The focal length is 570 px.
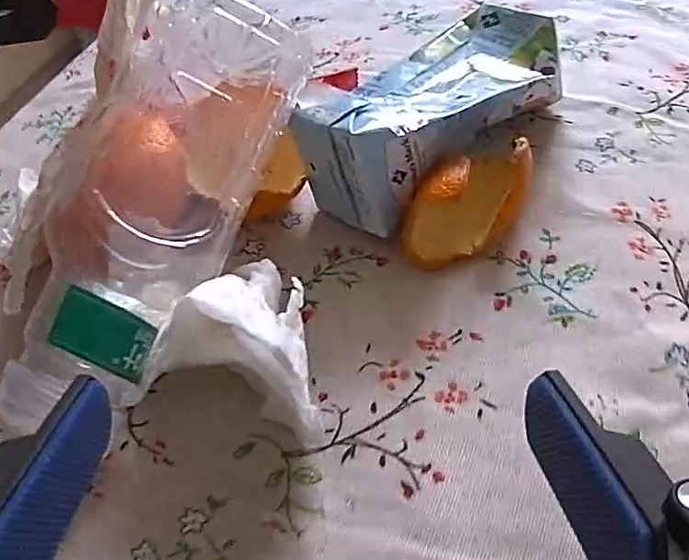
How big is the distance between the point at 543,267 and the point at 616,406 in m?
0.059

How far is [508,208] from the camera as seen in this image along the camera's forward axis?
0.647 ft

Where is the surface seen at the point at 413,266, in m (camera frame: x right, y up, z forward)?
(0.025, 0.005, 0.203)

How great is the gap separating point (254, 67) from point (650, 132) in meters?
0.180

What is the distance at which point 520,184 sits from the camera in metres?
0.195

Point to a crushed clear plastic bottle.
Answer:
[167,202]

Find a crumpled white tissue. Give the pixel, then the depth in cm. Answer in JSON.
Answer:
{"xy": [243, 339], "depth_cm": 14.4}

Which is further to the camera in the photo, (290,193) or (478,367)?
(290,193)

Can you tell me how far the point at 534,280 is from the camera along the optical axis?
0.623 ft

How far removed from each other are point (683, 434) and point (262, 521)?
4.89 inches

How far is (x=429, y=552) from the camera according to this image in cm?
13.7

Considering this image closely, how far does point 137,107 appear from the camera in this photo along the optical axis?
0.528 feet

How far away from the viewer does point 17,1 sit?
0.540 feet

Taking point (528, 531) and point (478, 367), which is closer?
point (528, 531)

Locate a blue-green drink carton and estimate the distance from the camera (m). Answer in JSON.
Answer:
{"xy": [438, 118], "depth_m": 0.189}

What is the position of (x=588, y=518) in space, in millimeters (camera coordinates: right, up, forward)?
(42, -42, 86)

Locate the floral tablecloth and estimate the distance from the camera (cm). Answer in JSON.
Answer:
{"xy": [640, 275], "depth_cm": 18.2}

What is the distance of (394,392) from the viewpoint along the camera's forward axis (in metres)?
0.172

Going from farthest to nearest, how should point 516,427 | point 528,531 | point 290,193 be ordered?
point 290,193 > point 516,427 > point 528,531

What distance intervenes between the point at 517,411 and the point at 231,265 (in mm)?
120

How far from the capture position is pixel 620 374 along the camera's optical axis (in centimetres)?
16.0
